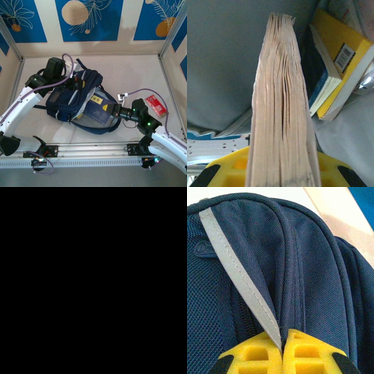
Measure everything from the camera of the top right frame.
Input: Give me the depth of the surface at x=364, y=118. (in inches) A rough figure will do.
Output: About 11 in.
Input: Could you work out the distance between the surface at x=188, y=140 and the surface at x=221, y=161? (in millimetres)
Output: About 443 mm.
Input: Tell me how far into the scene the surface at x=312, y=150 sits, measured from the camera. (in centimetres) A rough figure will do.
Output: About 6 cm.
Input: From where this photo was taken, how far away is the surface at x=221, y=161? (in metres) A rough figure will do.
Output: About 0.07 m.
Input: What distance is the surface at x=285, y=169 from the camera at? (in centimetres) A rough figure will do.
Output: About 5 cm.
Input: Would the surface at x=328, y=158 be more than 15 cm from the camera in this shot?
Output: No.
